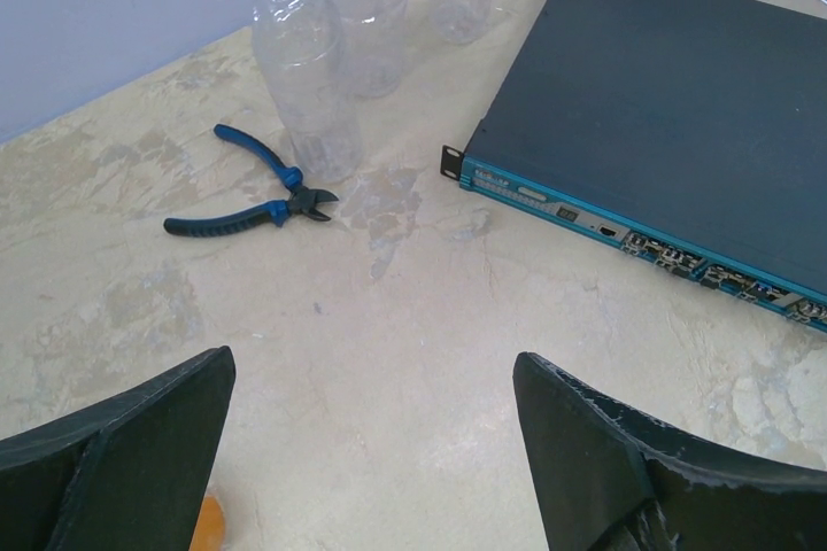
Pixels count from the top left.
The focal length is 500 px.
How far should the end effector advance along its axis to be level with the bottle seen at (x=298, y=31)? [metres] Tell me briefly.
Roughly 0.245m.
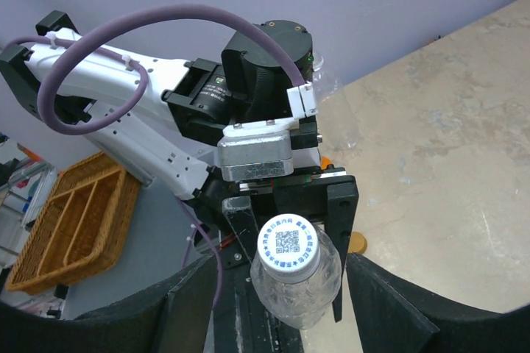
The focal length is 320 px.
How far should the end effector advance along its axis to be level with the printed code? [metres] Tell me briefly.
Roughly 0.007m.
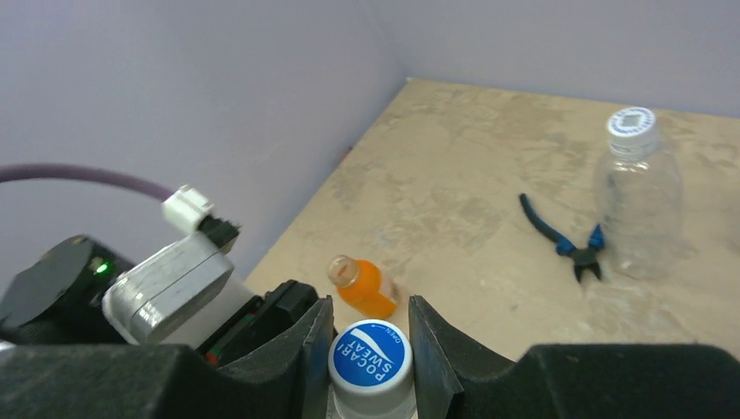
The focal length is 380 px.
How far should the end effector advance along its axis to be level with the bottle seen at (x=638, y=187)? [metres] Tell me briefly.
Roughly 0.146m.
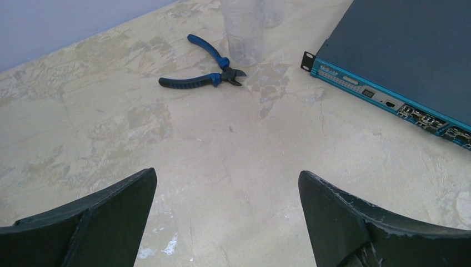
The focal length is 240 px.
How far should the end effector advance along its axis to be level with the bottle seen at (x=242, y=11)? [metres] Tell me briefly.
Roughly 0.263m.
